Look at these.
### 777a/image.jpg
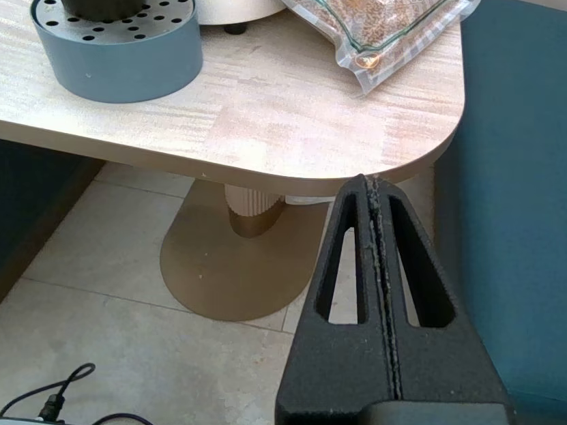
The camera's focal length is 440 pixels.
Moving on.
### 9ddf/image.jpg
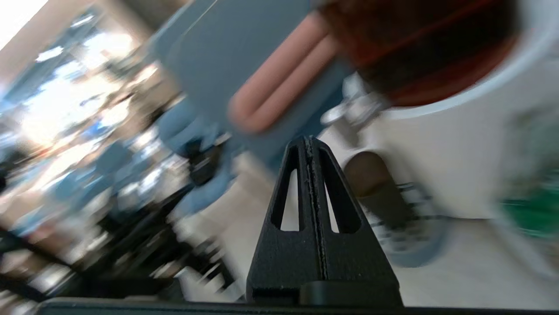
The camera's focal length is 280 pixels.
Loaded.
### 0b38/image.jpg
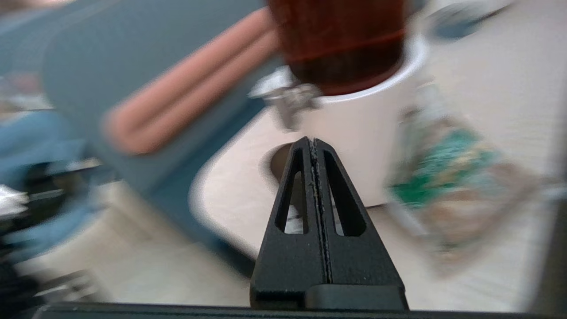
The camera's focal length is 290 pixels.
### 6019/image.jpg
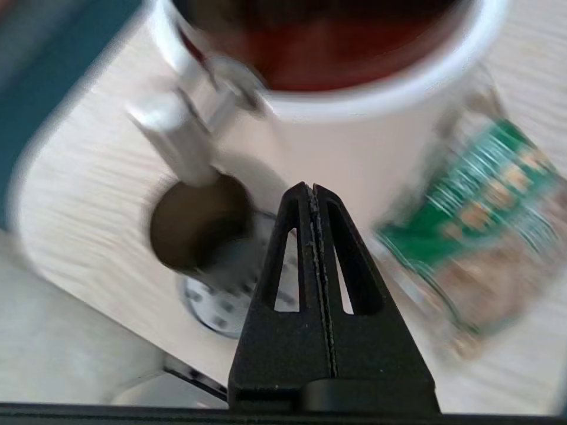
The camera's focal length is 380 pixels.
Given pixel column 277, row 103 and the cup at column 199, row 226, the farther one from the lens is the cup at column 199, row 226.
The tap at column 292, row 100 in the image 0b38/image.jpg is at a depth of three hundred sixty-four millimetres.
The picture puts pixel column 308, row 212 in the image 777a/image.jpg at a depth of one thousand two hundred twenty-four millimetres.
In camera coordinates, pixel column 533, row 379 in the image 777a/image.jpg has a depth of five hundred one millimetres.
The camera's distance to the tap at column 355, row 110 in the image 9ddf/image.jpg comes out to three hundred twenty-one millimetres.
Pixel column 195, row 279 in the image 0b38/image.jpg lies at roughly one thousand three hundred fifty millimetres from the camera.
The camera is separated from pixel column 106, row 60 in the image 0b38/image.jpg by one thousand forty-five millimetres.
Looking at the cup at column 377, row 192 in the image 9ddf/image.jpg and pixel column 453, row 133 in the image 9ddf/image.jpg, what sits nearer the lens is pixel column 453, row 133 in the image 9ddf/image.jpg.
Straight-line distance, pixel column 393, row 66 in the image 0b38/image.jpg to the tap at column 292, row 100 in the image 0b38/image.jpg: one hundred thirty-one millimetres.
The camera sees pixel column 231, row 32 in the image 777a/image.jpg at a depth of four hundred twenty-seven millimetres.
